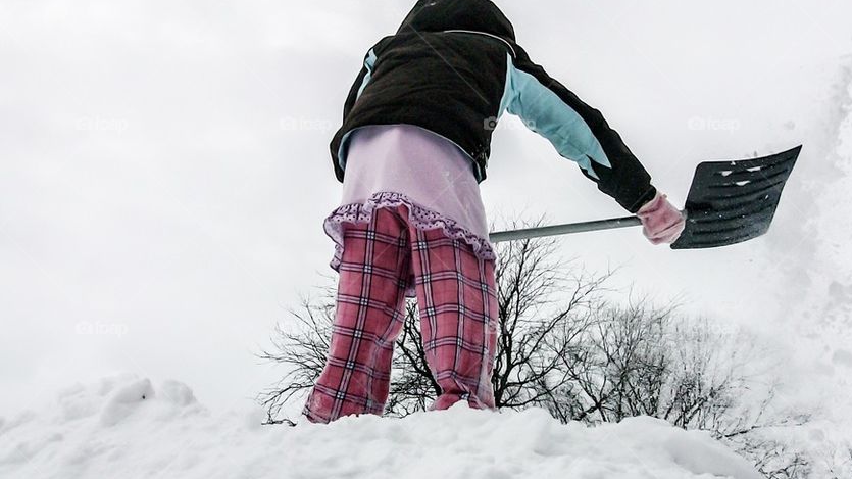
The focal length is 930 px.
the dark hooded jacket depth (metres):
2.2
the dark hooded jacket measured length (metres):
0.7
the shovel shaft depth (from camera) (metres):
2.7
